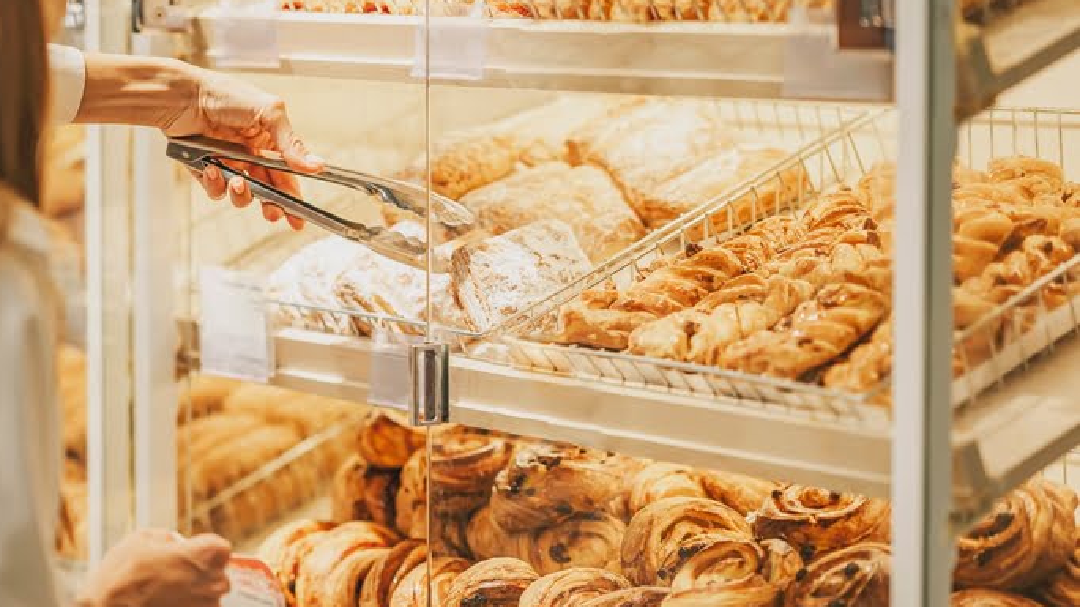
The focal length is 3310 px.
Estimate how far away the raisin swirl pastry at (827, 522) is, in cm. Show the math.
Edges: (753, 514), (889, 539)
Physical span ~ 9.4 cm
Apparent span = sqrt((889 - 753)**2 + (539 - 514)**2) = 138 px
Distance from the camera = focal length * physical span / apparent span = 3310 * 9.4 / 138 = 225.5 cm
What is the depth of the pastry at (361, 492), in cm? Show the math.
Edges: (331, 487), (396, 497)
Physical span ~ 5.1 cm
Apparent span = sqrt((396 - 331)**2 + (497 - 487)**2) = 66 px
Distance from the camera = focal length * physical span / apparent span = 3310 * 5.1 / 66 = 255.8 cm
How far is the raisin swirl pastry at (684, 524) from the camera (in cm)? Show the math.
Edges: (623, 574), (736, 511)
Physical span ~ 8.9 cm
Apparent span = sqrt((736 - 623)**2 + (574 - 511)**2) = 129 px
Distance from the camera = focal length * physical span / apparent span = 3310 * 8.9 / 129 = 228.4 cm
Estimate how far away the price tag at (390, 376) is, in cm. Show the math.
Edges: (390, 332), (388, 409)
Physical span ~ 5.6 cm
Apparent span = sqrt((390 - 388)**2 + (409 - 332)**2) = 77 px
Distance from the camera = focal length * physical span / apparent span = 3310 * 5.6 / 77 = 240.7 cm
